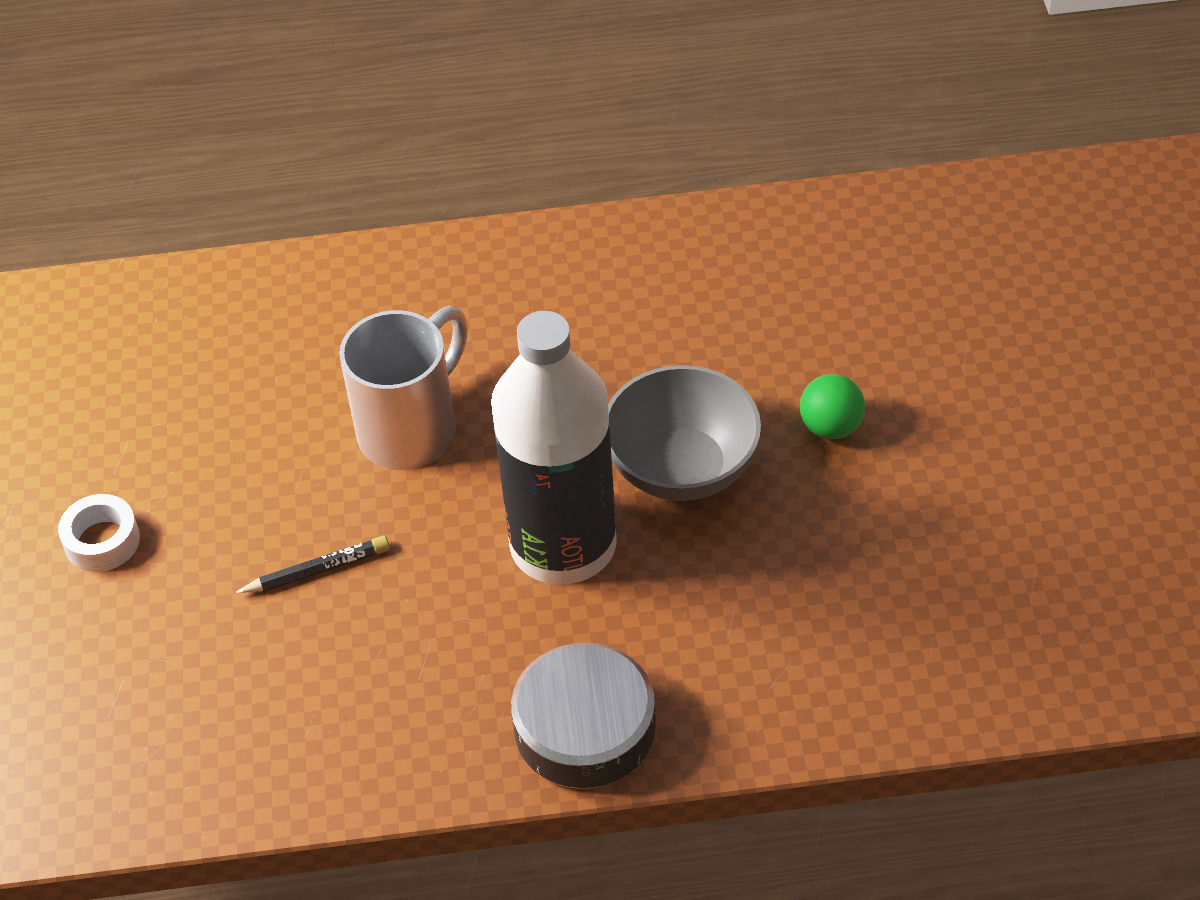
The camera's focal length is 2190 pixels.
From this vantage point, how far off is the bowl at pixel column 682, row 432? About 1.46m.
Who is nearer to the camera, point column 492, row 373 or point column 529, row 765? Point column 529, row 765.
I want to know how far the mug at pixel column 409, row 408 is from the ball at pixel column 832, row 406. About 0.27m.
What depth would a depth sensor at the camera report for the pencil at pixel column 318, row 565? About 1.40m.
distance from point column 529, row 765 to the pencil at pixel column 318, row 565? About 0.20m.
